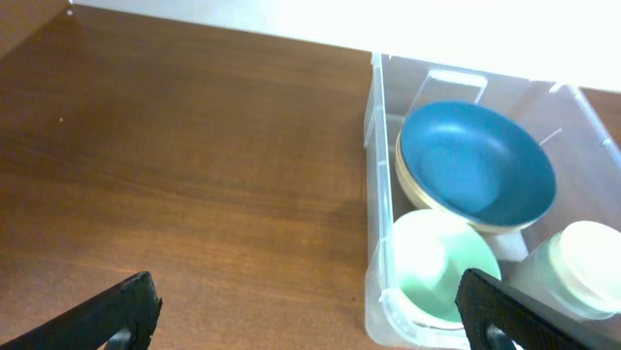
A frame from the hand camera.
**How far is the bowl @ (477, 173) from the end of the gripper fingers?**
0.432 metres

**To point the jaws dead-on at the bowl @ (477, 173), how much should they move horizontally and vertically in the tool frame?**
right by 0.240 metres and down by 0.124 metres

